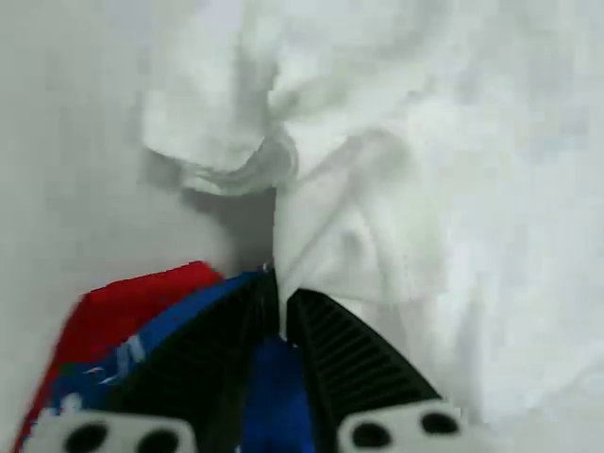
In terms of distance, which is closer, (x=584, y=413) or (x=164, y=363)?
(x=164, y=363)

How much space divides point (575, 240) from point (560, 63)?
3.10 inches

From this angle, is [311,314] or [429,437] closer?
[429,437]

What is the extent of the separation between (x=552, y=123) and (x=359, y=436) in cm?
17.4

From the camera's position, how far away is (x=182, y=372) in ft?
0.300

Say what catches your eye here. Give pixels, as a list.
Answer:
- blue shirt (275, 387)
- white shirt (396, 160)

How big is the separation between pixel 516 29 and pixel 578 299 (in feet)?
0.406

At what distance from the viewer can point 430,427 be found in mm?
79

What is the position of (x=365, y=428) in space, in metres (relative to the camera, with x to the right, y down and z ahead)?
(0.013, 0.037, 0.077)

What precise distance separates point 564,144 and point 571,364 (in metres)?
0.101

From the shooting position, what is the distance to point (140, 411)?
80mm

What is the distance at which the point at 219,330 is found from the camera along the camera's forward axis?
0.106 metres

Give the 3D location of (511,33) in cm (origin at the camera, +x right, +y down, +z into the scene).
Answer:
(9.6, -8.2, 18.9)

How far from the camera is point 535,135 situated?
18.9 cm

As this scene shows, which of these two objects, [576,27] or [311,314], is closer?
[311,314]

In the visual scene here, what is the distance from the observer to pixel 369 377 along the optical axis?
90mm

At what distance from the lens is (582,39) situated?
0.188 m

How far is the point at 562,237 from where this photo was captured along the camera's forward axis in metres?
0.193
